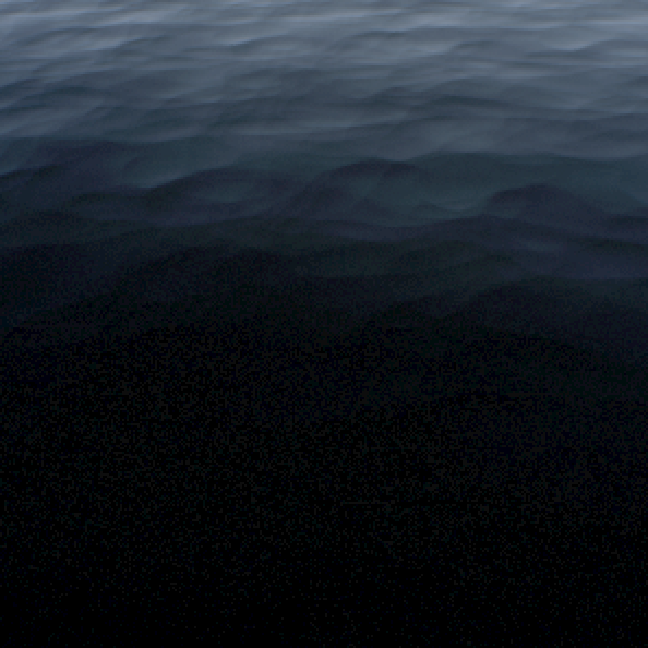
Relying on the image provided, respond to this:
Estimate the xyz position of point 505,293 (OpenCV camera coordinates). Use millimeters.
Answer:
(5558, -891, 22689)

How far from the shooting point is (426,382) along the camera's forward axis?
19.1 meters

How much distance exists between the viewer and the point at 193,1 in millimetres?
53593

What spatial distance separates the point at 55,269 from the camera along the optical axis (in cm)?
2307

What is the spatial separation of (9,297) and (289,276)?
29.6ft

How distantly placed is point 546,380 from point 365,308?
5618 millimetres

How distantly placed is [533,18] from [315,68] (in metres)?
17.8

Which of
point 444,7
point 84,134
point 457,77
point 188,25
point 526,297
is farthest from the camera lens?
point 444,7

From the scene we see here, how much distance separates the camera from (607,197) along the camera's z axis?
2840cm

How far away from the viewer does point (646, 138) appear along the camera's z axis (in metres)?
33.2

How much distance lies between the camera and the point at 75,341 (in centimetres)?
1991

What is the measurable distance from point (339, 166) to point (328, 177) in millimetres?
1188

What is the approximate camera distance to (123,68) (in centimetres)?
4045

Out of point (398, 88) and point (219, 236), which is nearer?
point (219, 236)

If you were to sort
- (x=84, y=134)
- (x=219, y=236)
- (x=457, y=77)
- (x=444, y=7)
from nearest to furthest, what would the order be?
(x=219, y=236) < (x=84, y=134) < (x=457, y=77) < (x=444, y=7)

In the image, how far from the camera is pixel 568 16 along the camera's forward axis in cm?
5019

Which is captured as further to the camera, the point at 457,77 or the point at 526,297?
the point at 457,77

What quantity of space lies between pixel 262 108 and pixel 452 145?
979 cm

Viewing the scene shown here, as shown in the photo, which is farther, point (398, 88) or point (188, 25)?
point (188, 25)

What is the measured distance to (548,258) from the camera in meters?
24.6

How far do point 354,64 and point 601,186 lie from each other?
17.9 metres

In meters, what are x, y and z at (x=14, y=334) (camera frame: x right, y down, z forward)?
(-9.27, 0.32, 20.05)

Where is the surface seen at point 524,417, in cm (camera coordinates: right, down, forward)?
(501, 241, 1816)
